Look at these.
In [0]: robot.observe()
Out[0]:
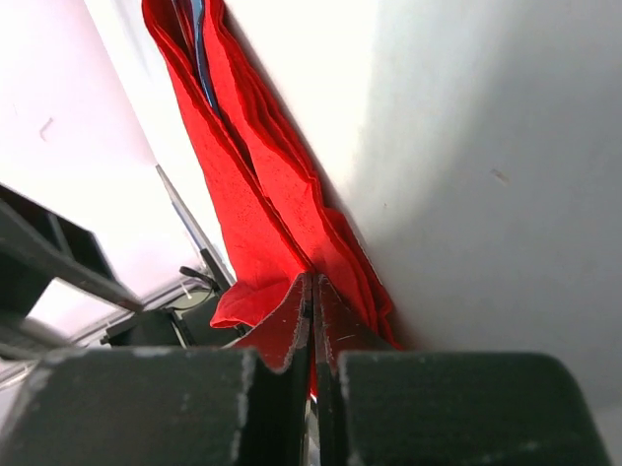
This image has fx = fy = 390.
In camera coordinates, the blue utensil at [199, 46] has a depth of 13.9 centimetres.
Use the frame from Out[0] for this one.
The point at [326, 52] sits 8.2 centimetres from the camera.
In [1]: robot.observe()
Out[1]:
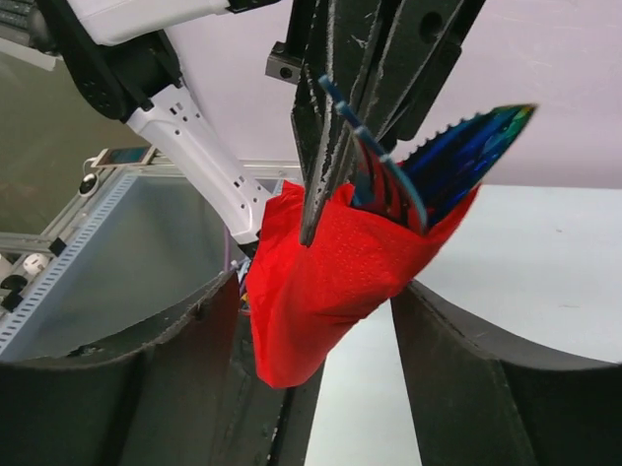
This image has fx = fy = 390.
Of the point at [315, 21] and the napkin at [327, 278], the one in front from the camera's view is the napkin at [327, 278].
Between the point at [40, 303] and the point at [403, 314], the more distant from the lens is the point at [40, 303].
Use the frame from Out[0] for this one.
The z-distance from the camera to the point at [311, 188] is 11.2 centimetres.
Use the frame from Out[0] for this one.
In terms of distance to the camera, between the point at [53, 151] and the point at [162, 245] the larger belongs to the point at [162, 245].
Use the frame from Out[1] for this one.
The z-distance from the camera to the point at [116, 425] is 6.2 centimetres.
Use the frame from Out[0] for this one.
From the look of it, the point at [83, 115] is 56.2 centimetres from the camera.
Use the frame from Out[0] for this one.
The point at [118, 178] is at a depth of 64.9 centimetres.
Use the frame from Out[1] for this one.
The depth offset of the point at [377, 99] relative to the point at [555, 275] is -41.3 centimetres.
